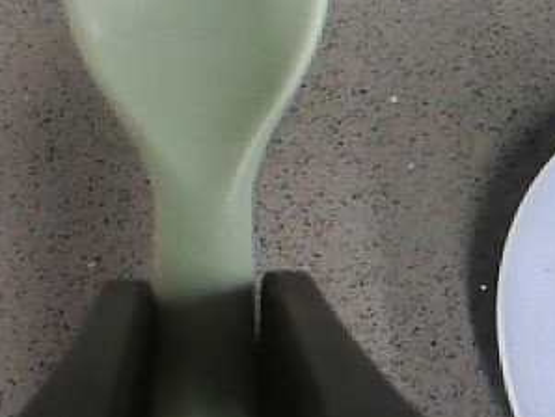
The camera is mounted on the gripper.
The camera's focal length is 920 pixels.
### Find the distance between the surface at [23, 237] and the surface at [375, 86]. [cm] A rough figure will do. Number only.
17

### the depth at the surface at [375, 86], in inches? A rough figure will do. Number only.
17

